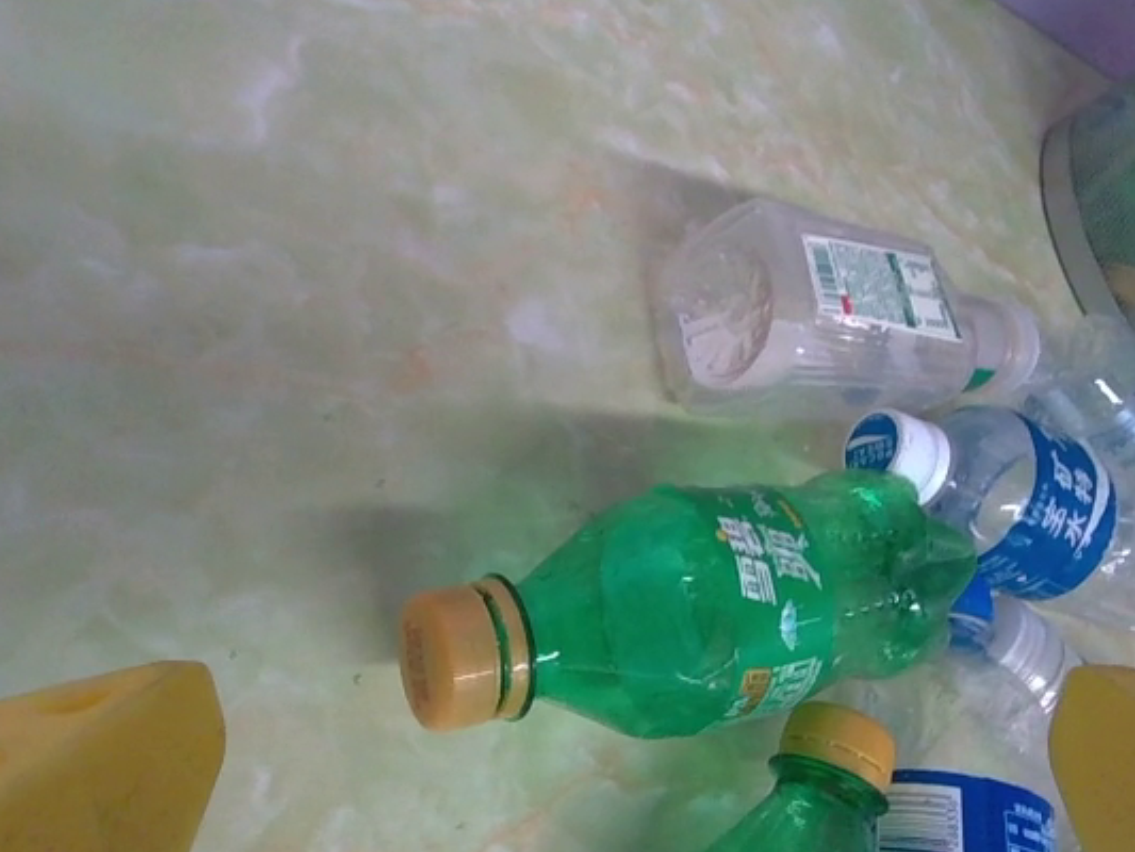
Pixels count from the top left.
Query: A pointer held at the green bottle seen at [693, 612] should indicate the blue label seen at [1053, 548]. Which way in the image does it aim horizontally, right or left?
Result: right
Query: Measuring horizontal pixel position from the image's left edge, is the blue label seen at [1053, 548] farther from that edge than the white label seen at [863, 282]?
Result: yes
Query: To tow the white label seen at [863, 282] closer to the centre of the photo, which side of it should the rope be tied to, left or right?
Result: left
